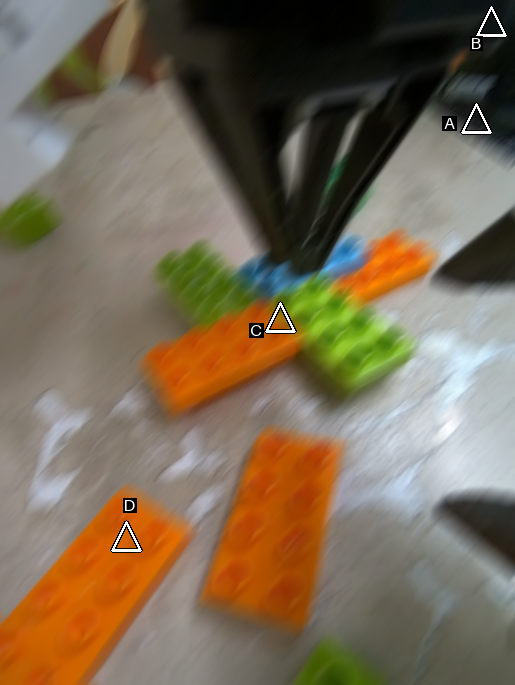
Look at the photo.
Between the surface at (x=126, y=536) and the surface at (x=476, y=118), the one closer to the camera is the surface at (x=126, y=536).
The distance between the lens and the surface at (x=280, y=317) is 17.9 cm.
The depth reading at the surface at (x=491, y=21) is 9.8 cm.
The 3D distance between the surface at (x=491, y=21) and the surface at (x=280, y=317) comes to 11.1 cm.
